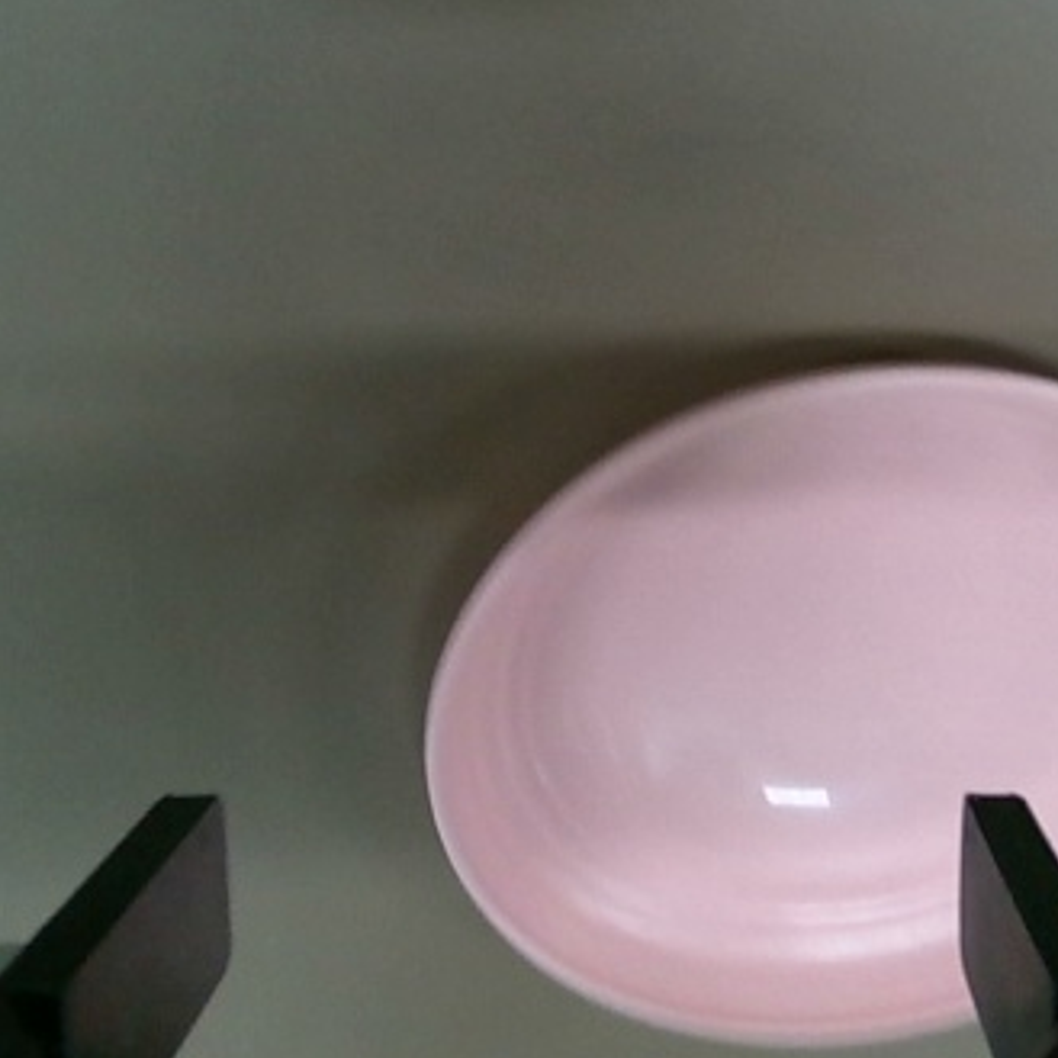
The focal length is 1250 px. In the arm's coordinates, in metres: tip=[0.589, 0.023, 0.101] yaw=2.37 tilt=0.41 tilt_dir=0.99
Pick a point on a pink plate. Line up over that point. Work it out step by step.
Pink plate: at (847, 602)
Spot straight below the gripper: (579, 406)
Gap right in the image ~ 0.058 m
Gap up in the image ~ -0.054 m
Image right, in the arm's axes = (cos(yaw), sin(yaw)) = (cos(2.37), sin(2.37)) = (-0.717, 0.697)
Image up, in the arm's axes = (-sin(yaw), cos(yaw)) = (-0.697, -0.717)
Move = gap right * image right + gap up * image up = 0.058 * (-0.717, 0.697) + (-0.054) * (-0.697, -0.717) = (-0.004, 0.079) m
Target = tip + move = (0.589, 0.023) + (-0.004, 0.079) = (0.585, 0.102) m
Distance to move = sqrt((-0.004)**2 + 0.079**2) = 0.079 m
Lined up to begin with (within 0.02 m)? 0.079 >= 0.02, so no
